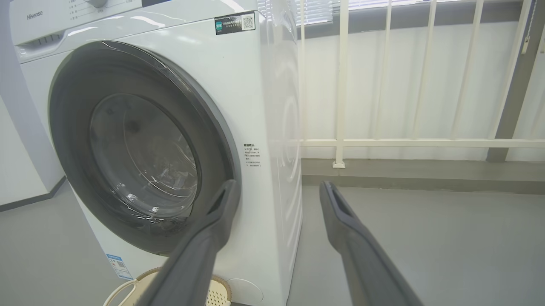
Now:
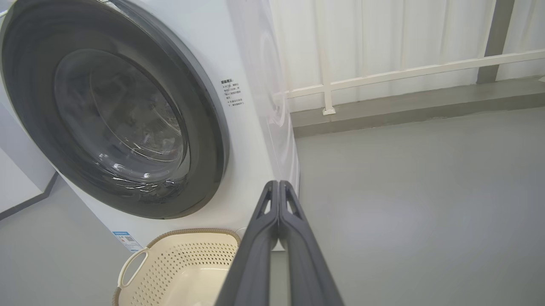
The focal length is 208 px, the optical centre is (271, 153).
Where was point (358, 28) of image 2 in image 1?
[375, 94]
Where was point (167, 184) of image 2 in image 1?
[172, 219]
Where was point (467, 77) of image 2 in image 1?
[477, 153]
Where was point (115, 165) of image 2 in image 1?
[129, 195]
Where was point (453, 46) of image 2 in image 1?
[465, 124]
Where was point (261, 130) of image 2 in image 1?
[271, 191]
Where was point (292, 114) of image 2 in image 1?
[303, 160]
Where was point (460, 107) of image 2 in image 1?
[469, 183]
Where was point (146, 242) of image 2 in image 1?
[137, 274]
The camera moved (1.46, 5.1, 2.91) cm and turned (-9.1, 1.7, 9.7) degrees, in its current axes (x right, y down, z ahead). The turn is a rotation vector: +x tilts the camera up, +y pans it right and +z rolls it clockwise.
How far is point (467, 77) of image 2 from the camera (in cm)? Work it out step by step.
In image 1: (477, 153)
Lens distortion: too large to triangulate
Depth by eye ~ 104.8 cm
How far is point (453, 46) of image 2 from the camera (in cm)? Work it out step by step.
In image 1: (465, 124)
Lens distortion: too large to triangulate
Depth by eye ~ 94.2 cm
